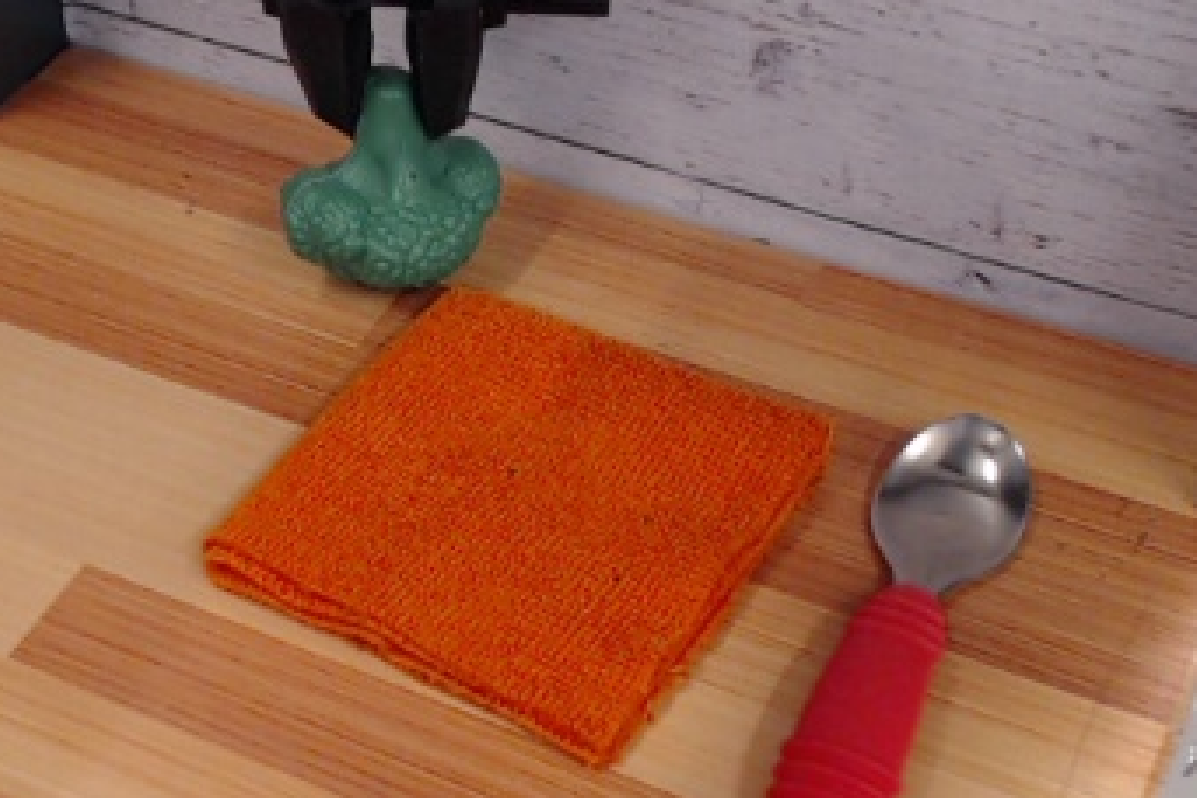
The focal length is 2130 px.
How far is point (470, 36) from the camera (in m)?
0.48
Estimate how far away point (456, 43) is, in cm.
48.8
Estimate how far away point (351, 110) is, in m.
0.52
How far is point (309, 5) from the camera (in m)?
0.48
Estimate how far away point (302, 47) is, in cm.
49.5
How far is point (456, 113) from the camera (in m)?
0.51
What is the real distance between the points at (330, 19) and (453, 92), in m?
0.04
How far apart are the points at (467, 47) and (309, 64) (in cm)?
3.9
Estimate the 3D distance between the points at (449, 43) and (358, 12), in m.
0.04
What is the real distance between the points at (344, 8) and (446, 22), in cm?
2.4
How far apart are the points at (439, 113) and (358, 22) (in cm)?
2.9
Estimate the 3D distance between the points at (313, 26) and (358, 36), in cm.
3.0
